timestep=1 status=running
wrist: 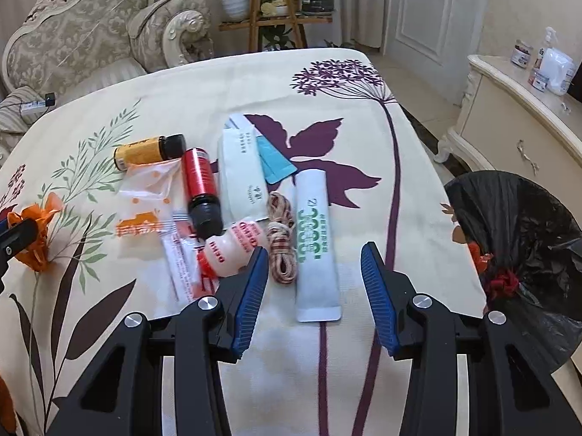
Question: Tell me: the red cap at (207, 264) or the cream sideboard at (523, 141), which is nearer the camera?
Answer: The red cap.

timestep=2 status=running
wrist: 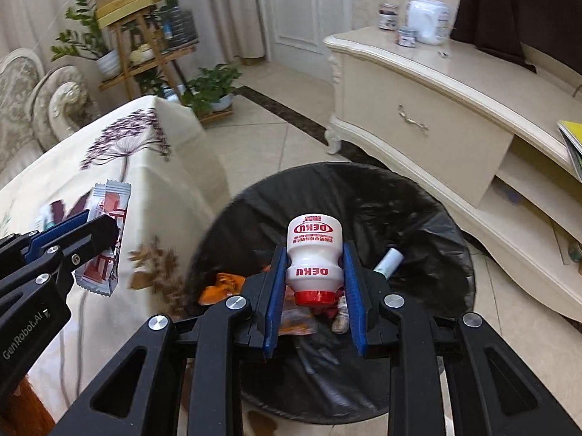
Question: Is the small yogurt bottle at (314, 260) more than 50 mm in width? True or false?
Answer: False.

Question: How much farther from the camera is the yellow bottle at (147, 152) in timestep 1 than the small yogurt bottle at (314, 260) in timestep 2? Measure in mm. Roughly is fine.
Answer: 89 mm.

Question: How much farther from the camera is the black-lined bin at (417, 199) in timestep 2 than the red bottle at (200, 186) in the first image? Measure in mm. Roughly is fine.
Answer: 106 mm.

